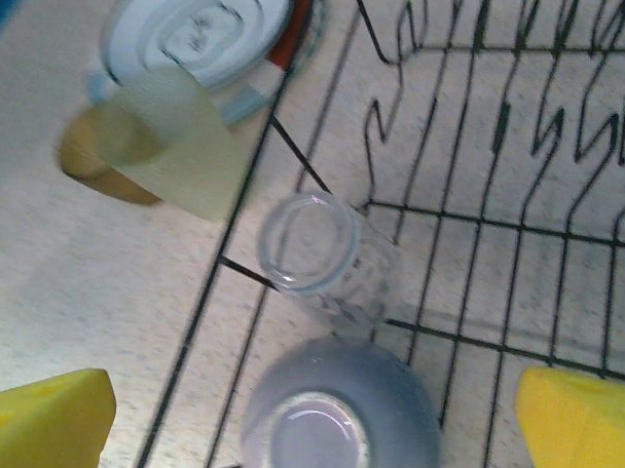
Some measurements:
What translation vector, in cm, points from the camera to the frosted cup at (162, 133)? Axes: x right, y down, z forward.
-8.8, -6.5, 24.6
